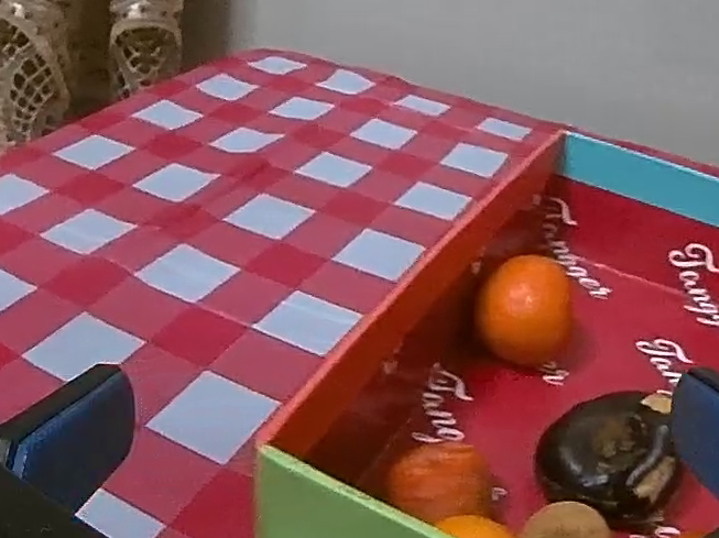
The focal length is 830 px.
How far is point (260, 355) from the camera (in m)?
0.27
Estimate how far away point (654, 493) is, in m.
0.20
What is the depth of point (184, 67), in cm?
69.2
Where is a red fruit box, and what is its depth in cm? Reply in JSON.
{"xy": [684, 266], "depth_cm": 34.1}
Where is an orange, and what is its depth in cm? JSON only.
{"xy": [525, 300], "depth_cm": 27.1}
